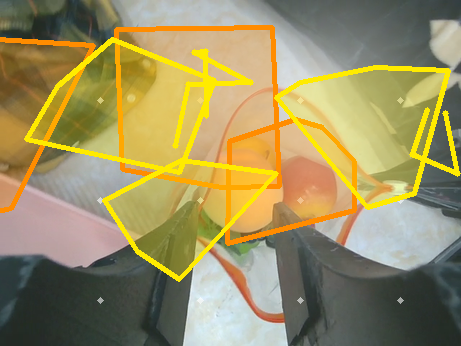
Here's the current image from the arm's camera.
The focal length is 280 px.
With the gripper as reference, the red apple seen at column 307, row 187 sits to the right.
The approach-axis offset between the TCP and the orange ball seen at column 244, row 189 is 2.5 inches.
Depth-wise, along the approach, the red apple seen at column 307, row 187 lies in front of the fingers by 3.5 inches.
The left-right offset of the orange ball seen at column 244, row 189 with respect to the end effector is 0.3 inches right.
